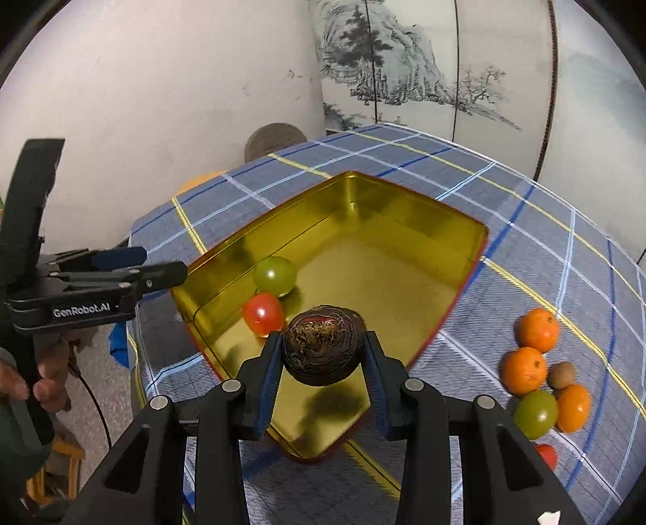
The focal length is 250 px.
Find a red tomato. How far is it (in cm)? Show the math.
Location: (263, 313)
Endpoints: (246, 322), (282, 306)
Size in the image = √((282 − 246)² + (322 − 306)²) = 39 px
Physical size ≈ 3.0 cm
Distance from the camera = focal length × physical size ÷ size in the image = 250 × 3.0 ÷ 39 = 19.2 cm
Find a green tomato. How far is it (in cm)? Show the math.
Location: (275, 276)
Endpoints: (253, 269), (295, 282)
Size in the image = √((295 − 253)² + (282 − 269)²) = 44 px
Physical size ≈ 3.6 cm
Distance from the camera = focal length × physical size ÷ size in the image = 250 × 3.6 ÷ 44 = 20.5 cm
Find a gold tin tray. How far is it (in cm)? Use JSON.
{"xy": [404, 259], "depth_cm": 23.6}
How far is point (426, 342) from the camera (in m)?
0.13
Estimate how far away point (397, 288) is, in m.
0.21
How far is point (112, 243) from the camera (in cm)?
124.5
